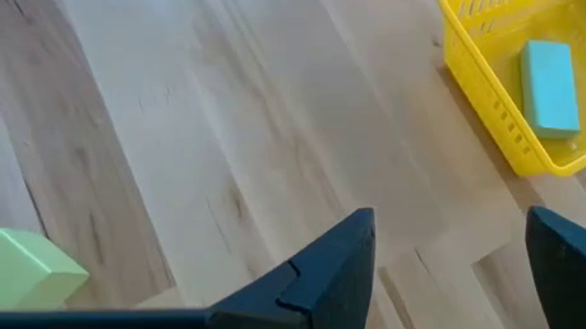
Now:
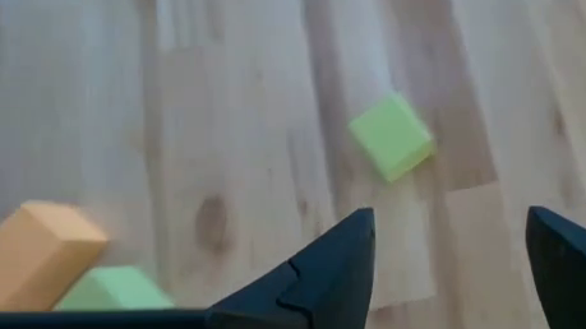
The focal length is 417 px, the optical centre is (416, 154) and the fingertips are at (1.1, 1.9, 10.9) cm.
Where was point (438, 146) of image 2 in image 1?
[99, 264]
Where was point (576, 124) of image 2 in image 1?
[257, 201]
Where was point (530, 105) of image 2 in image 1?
[205, 192]
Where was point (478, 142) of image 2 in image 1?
[148, 247]
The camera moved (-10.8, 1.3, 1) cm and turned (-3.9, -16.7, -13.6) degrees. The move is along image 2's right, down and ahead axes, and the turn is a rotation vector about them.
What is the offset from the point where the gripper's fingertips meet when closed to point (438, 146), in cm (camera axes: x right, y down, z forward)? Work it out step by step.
Match in image 1: (99, 264)
Lens distortion: small
Corrected for the turn = (99, 264) rotated by (3.9, 16.7, 13.6) degrees = (251, 168)
Parallax in x = 251 - 438 = -187 px
Pixels from centre = 251 - 416 = -165 px
Depth = (focal length * move right - pixels from centre * move ahead) / parallax = (417 * (-10.8) - (-165) * 1) / (-187) = (-4503.6 - (-165)) / (-187) = -4338.6 / (-187) = 23.2 cm
Right of the camera = (x - centre x) * depth / focal length = (438 - 416) * 23.2 / 417 = 1.2 cm
Down from the camera = (y - centre y) * depth / focal length = (146 - 154) * 23.2 / 417 = -0.4 cm
Offset = (right, down, depth) - fingertips = (1.2, -0.4, 23.2) - (1.1, 1.9, 10.9) = (0.1, -2.3, 12.3) cm
Between the fingers? no
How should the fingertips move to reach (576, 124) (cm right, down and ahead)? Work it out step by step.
Match in image 1: (257, 201)
Lens distortion: small
Corrected for the turn = (257, 201) rotated by (3.9, 16.7, 13.6) degrees = (382, 148)
Parallax in x = 382 - 576 = -194 px
Pixels from centre = 382 - 416 = -34 px
Depth = (focal length * move right - pixels from centre * move ahead) / parallax = (417 * (-10.8) - (-34) * 1) / (-194) = (-4503.6 - (-34)) / (-194) = -4469.6 / (-194) = 23.0 cm
Right of the camera = (x - centre x) * depth / focal length = (576 - 416) * 23.0 / 417 = 8.8 cm
Down from the camera = (y - centre y) * depth / focal length = (124 - 154) * 23.0 / 417 = -1.7 cm
Offset = (right, down, depth) - fingertips = (8.8, -1.7, 23.0) - (1.1, 1.9, 10.9) = (7.7, -3.6, 12.1) cm
Between the fingers? no
